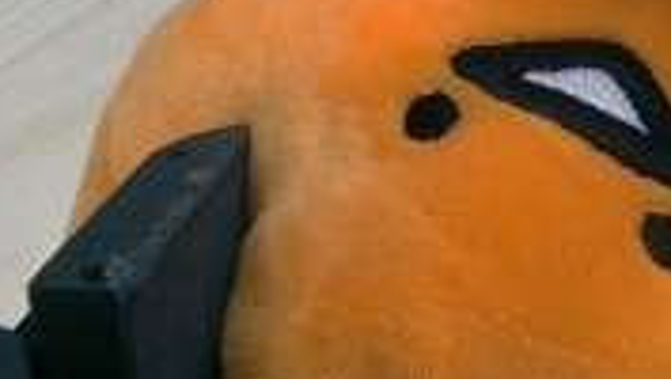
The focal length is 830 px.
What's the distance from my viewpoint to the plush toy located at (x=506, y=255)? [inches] 3.2 in
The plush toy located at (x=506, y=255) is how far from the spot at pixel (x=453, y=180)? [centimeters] 1.0 cm
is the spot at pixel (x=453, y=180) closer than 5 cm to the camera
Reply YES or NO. NO
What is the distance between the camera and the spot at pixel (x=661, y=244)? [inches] 3.4 in
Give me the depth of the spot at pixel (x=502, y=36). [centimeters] 9.2 cm
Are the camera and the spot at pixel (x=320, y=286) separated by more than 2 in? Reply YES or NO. YES
